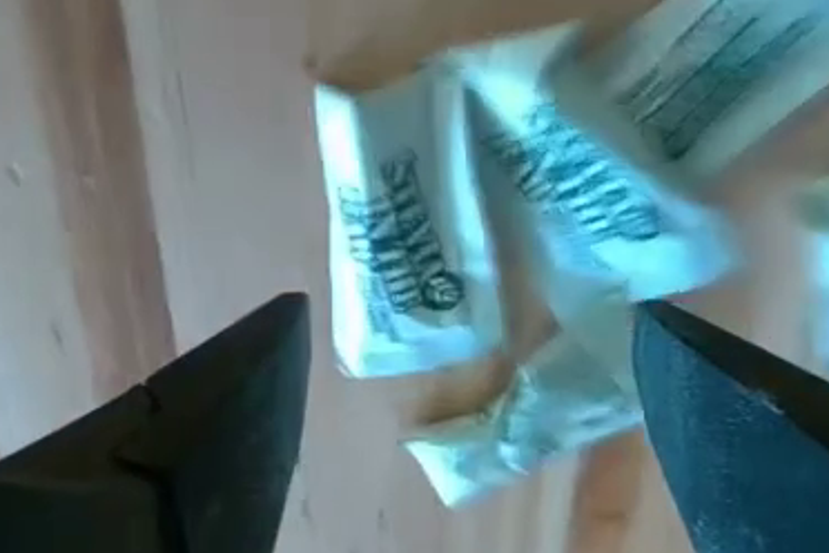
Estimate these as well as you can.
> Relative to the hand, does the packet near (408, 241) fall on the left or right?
left
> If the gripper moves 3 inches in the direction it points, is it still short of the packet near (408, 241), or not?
no
